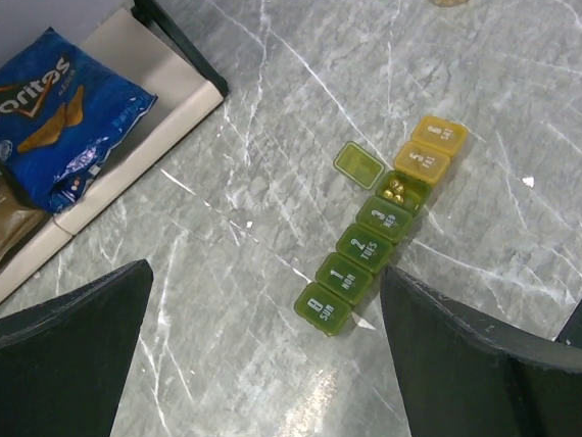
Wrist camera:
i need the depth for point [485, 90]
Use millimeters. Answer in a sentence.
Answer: That's 375 mm.
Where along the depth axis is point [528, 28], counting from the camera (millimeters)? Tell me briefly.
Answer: 389 mm from the camera.
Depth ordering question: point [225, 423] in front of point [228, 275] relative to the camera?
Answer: Yes
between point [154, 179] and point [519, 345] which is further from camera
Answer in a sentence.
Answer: Point [154, 179] is deeper.
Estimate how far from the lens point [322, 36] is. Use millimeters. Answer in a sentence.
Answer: I'd say 463 mm.
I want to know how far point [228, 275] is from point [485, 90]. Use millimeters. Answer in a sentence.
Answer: I get 294 mm.
